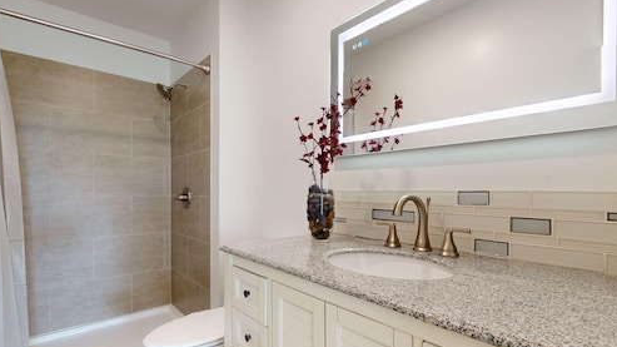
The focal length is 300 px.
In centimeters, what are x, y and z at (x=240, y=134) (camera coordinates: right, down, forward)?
(-46, -26, 201)

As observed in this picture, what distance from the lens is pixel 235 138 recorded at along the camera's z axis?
200 cm

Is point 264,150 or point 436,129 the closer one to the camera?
point 436,129

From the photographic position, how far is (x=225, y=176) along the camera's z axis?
1.93 meters

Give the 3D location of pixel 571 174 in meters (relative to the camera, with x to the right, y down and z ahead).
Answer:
(0.69, 0.01, 0.80)

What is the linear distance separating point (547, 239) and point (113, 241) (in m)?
2.74

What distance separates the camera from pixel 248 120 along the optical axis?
1988 millimetres

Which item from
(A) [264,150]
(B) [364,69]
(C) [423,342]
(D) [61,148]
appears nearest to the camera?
(C) [423,342]

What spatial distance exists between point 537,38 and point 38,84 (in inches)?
113

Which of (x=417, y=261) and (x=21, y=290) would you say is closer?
(x=417, y=261)

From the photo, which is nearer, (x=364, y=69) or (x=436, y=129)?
(x=436, y=129)

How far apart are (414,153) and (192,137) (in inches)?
69.0

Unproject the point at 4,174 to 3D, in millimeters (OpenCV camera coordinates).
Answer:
(-1572, 10, 1506)

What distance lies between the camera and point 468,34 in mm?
1039

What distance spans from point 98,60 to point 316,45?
6.23 feet

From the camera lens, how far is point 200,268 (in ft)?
6.92

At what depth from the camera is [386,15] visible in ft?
4.14

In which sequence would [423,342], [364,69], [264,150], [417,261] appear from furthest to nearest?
1. [264,150]
2. [364,69]
3. [417,261]
4. [423,342]

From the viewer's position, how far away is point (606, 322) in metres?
0.45

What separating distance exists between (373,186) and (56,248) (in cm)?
236

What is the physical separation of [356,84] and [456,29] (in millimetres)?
438

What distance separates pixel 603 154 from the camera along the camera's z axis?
76 centimetres

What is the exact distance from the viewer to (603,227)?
736mm
